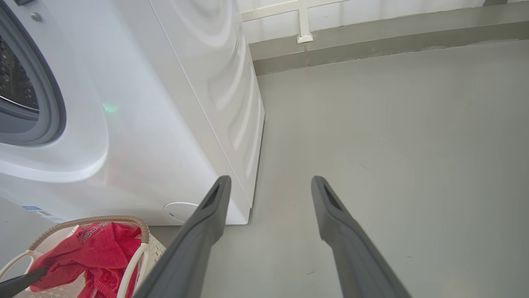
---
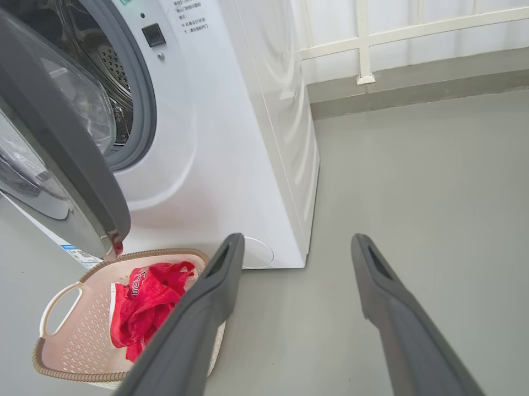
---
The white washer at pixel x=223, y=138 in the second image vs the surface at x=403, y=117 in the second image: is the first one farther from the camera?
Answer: No.
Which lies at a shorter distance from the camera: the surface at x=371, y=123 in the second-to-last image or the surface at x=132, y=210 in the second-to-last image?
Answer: The nearer one is the surface at x=132, y=210 in the second-to-last image.
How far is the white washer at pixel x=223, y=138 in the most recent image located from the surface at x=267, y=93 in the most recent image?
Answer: Roughly 9.3 centimeters.
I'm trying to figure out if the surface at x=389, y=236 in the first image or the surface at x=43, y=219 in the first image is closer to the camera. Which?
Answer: Closer: the surface at x=389, y=236 in the first image
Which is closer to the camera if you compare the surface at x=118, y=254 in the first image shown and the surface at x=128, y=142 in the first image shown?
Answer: The surface at x=128, y=142 in the first image shown is closer.
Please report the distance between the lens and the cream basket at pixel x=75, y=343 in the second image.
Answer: Approximately 48.1 centimeters.
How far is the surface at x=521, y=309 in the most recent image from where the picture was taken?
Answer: It's about 36.5 centimeters away.
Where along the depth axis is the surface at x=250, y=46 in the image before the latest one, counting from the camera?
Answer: Estimated at 104.1 centimeters.
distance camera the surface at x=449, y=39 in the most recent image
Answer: Looks like 106.4 centimeters.
